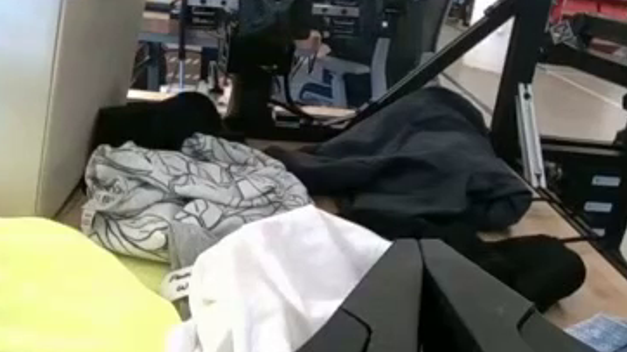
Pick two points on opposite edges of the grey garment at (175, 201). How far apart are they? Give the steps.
True size ≈ 17.9 cm
Edge pixels: (83, 213), (302, 186)
Size in the image = sqrt((302 - 83)^2 + (213 - 186)^2) = 221 px
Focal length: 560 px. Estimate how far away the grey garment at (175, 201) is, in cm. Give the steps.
Distance from the camera = focal length * true size / size in the image = 560 * 17.9 / 221 = 45.4 cm
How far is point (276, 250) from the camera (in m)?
0.360
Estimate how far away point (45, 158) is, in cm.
44.2
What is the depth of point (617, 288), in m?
0.517
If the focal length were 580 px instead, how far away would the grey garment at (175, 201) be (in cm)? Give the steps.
Distance from the camera = focal length * true size / size in the image = 580 * 17.9 / 221 = 47.0 cm
